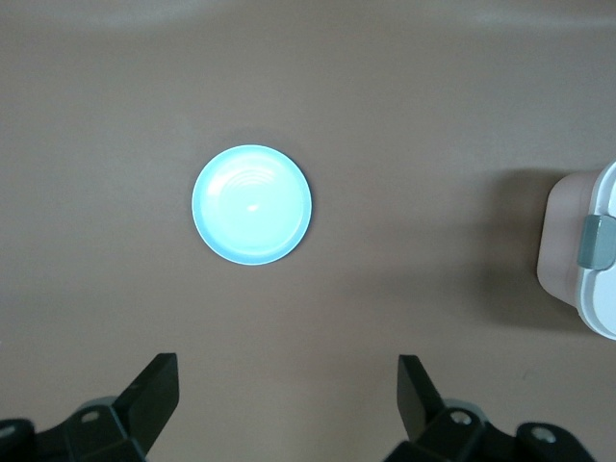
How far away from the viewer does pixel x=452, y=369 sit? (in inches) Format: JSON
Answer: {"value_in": 24.2}
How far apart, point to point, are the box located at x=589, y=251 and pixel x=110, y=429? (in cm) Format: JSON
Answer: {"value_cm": 51.6}
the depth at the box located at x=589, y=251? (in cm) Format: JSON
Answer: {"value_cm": 44.0}
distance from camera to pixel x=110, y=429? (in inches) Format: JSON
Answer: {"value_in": 3.9}
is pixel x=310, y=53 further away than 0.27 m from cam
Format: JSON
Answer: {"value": true}
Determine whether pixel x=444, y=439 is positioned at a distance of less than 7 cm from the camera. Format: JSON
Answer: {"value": false}
